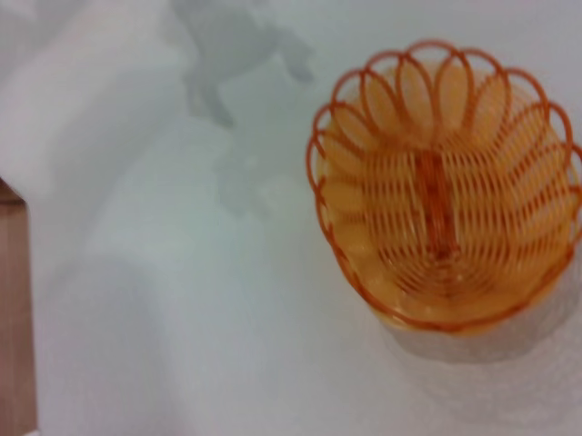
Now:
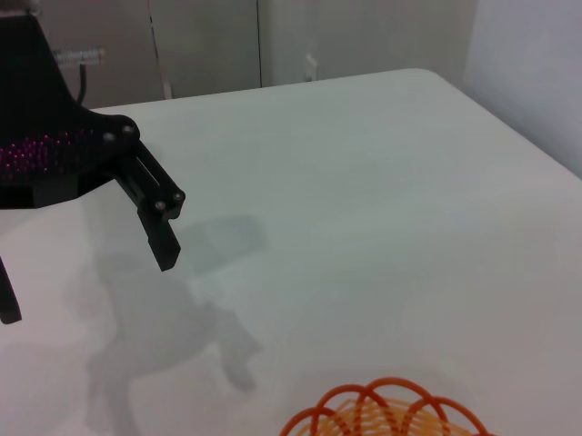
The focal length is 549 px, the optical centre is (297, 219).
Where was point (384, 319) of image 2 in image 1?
[422, 16]
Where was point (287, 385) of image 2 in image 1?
[340, 74]
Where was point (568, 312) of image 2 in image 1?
out of view
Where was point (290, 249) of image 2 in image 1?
out of view
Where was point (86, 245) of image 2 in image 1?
out of view
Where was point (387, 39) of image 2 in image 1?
out of view
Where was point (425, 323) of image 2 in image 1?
[459, 15]
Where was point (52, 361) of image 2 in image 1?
[152, 78]
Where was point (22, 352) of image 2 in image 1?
[128, 75]
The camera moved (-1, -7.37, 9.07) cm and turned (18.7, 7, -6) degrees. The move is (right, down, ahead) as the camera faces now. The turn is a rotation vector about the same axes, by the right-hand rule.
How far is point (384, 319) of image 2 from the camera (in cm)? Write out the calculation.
Match in image 1: (422, 16)
Lens distortion: small
With the camera's turn undone = (422, 16) rotated by (-18.7, -7, 6) degrees = (357, 215)
Parallax in y = 215 − 319 = -104 px
Pixels from centre = 215 − 219 = -4 px
Depth = (focal length × move down − pixels from centre × move ahead) ÷ parallax = (549 × (-7.37) − (-4) × 9.07) ÷ (-104) = (-4046.13 − (-36.28)) ÷ (-104) = -4009.85 ÷ (-104) = 38.6 cm
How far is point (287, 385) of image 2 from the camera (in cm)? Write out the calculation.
Match in image 1: (340, 74)
Lens distortion: small
With the camera's turn undone = (340, 74) rotated by (-18.7, -7, 6) degrees = (277, 258)
Parallax in y = 258 − 385 = -127 px
Pixels from centre = 258 − 219 = 39 px
Depth = (focal length × move down − pixels from centre × move ahead) ÷ parallax = (549 × (-7.37) − 39 × 9.07) ÷ (-127) = (-4046.13 − 353.73) ÷ (-127) = -4399.86 ÷ (-127) = 34.6 cm
